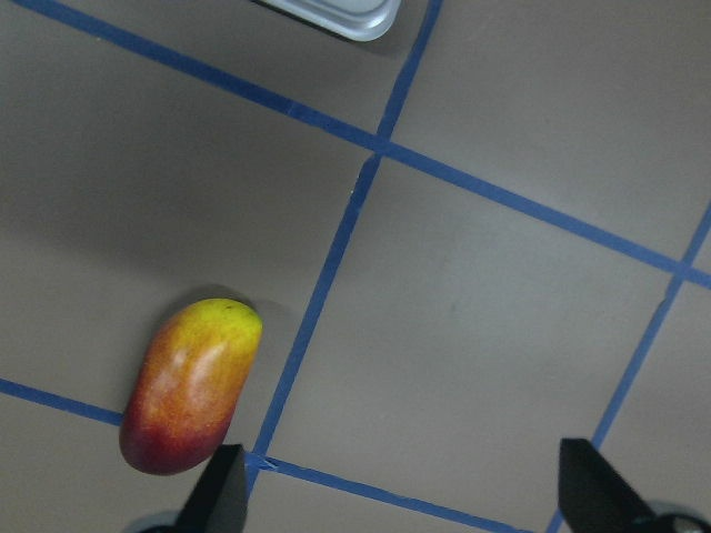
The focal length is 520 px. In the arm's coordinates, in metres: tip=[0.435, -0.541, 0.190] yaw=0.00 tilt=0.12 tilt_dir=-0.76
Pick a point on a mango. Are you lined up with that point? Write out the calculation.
Mango: at (192, 385)
Spot straight below the gripper: (353, 299)
Gap right in the picture: about -0.098 m
Gap up in the picture: about -0.032 m
Picture right, in the arm's axes = (cos(yaw), sin(yaw)) = (cos(0.00), sin(0.00)) = (1.000, 0.000)
Picture up, in the arm's axes = (-sin(yaw), cos(yaw)) = (0.000, 1.000)
Move = gap right * picture right + gap up * picture up = -0.098 * (1.000, 0.000) + (-0.032) * (0.000, 1.000) = (-0.098, -0.032) m
Target = tip + move = (0.435, -0.541) + (-0.098, -0.032) = (0.337, -0.573) m
Distance to move = sqrt((-0.098)^2 + (-0.032)^2) = 0.103 m
Lined up (within 0.02 m)? 0.103 >= 0.02, so no
